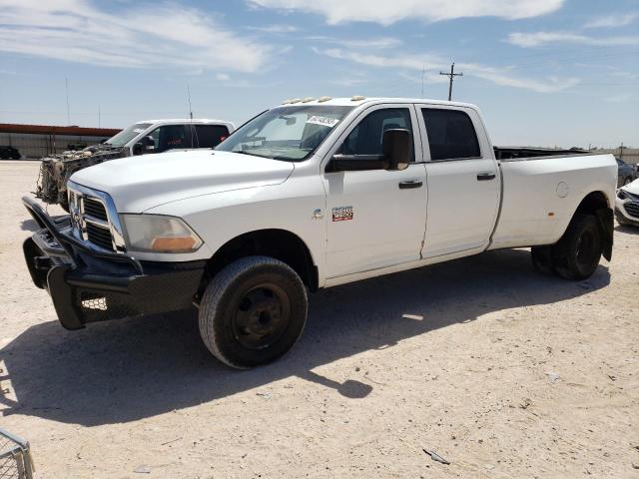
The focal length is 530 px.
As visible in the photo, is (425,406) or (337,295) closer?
(425,406)

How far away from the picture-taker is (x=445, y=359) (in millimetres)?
4043

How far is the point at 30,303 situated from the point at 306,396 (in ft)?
10.4

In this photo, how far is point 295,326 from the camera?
3.95 metres

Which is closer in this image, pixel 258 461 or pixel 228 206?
pixel 258 461

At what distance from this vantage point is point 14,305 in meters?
5.04

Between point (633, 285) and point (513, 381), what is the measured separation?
3.30 meters

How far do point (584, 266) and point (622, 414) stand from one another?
328 centimetres

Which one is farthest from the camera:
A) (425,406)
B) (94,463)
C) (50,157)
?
(50,157)

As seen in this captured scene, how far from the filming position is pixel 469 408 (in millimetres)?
3344

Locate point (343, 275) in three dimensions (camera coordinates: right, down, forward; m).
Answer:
(0.19, 0.29, 4.25)

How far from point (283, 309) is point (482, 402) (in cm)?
149

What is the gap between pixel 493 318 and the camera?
16.2 ft

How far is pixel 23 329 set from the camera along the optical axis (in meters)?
4.48

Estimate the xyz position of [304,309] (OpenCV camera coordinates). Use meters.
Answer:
(-0.11, 0.52, 3.94)

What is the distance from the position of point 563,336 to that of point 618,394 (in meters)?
0.99

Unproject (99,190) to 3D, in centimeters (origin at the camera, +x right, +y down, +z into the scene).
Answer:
(-145, -32, 350)

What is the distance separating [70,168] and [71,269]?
6827mm

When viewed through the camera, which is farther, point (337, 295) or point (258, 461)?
point (337, 295)

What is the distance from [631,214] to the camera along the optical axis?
1004 centimetres

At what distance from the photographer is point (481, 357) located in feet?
13.4

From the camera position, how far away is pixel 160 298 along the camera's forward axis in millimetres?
3328

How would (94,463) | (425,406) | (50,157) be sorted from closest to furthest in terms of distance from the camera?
1. (94,463)
2. (425,406)
3. (50,157)
